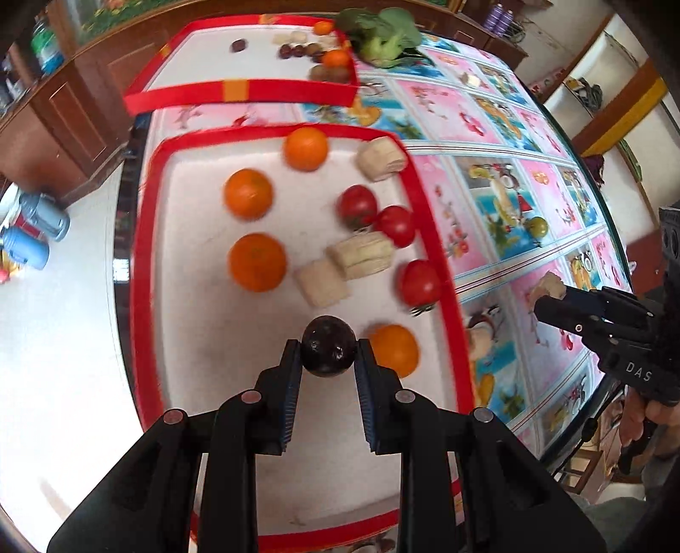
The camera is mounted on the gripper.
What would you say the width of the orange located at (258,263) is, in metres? 0.034 metres wide.
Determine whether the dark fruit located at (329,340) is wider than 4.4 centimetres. No
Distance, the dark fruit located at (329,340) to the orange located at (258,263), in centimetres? I get 6.3 centimetres.
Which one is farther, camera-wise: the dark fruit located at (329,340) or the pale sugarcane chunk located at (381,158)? The pale sugarcane chunk, I'd say.
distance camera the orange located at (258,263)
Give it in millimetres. About 144 millimetres from the camera.
